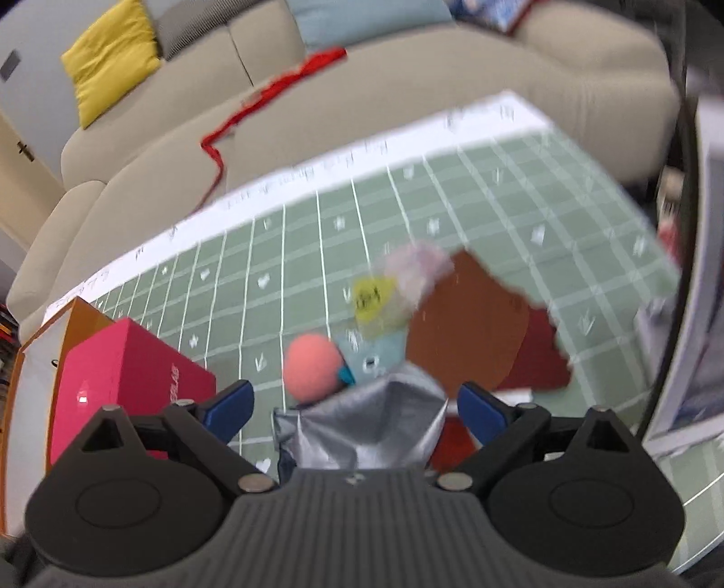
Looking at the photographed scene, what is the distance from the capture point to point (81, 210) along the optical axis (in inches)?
35.24

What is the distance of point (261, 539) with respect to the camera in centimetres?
4.3

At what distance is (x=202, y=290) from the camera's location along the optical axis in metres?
0.385

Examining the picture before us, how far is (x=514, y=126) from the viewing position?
368 millimetres

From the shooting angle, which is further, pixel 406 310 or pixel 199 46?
pixel 199 46

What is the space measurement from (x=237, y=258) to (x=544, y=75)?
613mm

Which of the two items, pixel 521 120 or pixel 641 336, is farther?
pixel 521 120

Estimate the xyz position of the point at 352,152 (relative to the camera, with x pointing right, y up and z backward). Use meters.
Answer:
(-0.006, 0.213, -0.438)

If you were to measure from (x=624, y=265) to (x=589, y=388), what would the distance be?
0.122 meters

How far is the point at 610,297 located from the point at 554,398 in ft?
0.333

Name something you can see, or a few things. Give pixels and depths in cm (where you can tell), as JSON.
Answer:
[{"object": "orange-edged box", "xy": [44, 343]}, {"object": "pink ball", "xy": [312, 367], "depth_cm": 23.3}, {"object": "grey cloth", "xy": [363, 434], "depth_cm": 19.8}, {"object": "beige sofa", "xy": [406, 113], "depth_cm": 46.1}, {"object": "red ribbon", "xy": [254, 104], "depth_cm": 63.0}, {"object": "yellow tag", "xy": [370, 294], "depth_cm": 26.3}]

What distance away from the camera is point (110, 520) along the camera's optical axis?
0.039 m

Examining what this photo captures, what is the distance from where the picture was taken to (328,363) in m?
0.234

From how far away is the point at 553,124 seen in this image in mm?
448

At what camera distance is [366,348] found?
0.232 meters

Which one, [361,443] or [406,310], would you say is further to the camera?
[406,310]

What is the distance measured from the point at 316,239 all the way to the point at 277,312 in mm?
93

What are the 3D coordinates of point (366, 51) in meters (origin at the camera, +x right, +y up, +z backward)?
(0.023, 0.609, -0.649)
